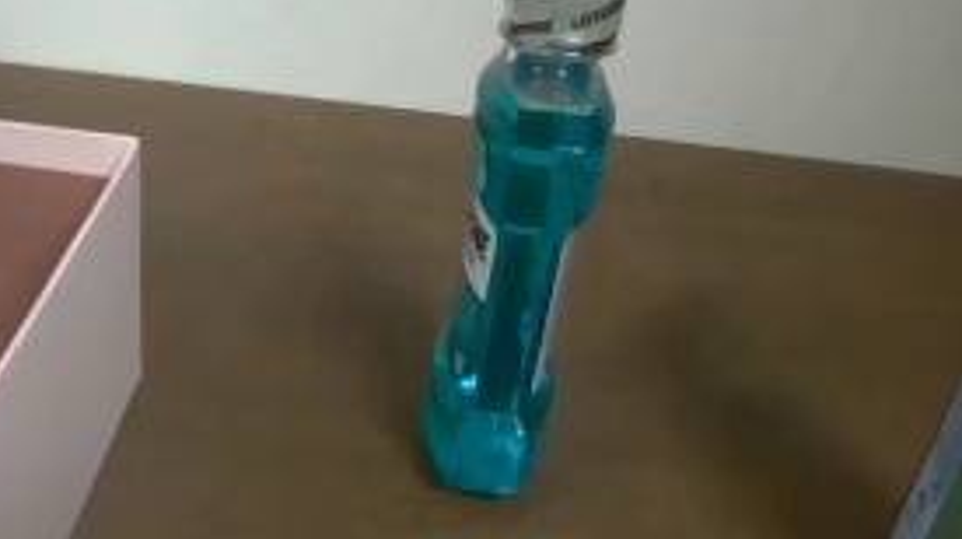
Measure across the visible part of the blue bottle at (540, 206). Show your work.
Real size ≈ 3.2 cm
Endpoints: (474, 196), (588, 214)
Size in the image = √((588 - 474)² + (214 - 196)²) = 115 px
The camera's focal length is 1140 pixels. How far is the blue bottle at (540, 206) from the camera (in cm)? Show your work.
Distance from the camera = focal length × real size / size in the image = 1140 × 3.2 / 115 = 31.7 cm
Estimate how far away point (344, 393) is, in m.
0.403
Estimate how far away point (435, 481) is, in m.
0.366
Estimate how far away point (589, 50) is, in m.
0.299
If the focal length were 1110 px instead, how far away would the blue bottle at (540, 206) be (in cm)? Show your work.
Distance from the camera = focal length × real size / size in the image = 1110 × 3.2 / 115 = 30.9 cm
